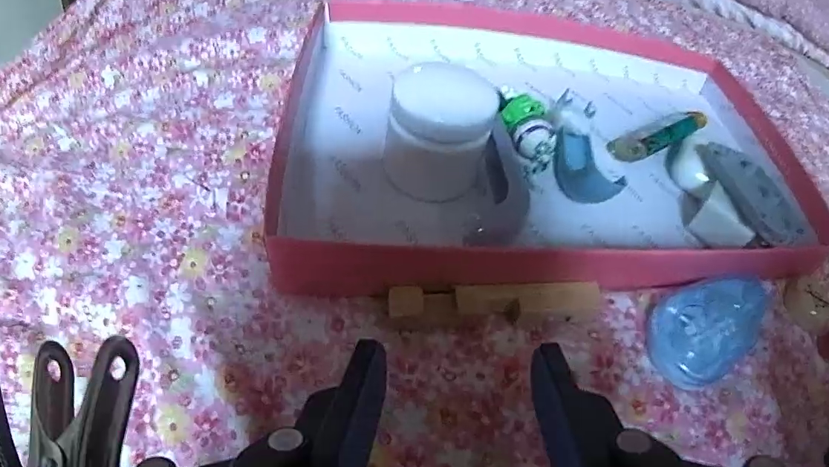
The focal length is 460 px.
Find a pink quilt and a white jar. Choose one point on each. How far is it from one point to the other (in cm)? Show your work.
Pink quilt: pixel (125, 143), depth ≈ 18.2 cm
White jar: pixel (443, 112), depth ≈ 15.5 cm
Offset in the image plane ≈ 16.2 cm
Depth offset = 18.2 − 15.5 = 2.7 cm
Distance = √(offset in the image plane² + depth offset²) = √(16.2² + 2.7²) = 16.4 cm
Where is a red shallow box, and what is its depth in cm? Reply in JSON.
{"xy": [323, 263], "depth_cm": 13.5}
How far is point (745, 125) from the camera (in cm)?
26.0
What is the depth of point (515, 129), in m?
0.201
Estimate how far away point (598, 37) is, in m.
0.269
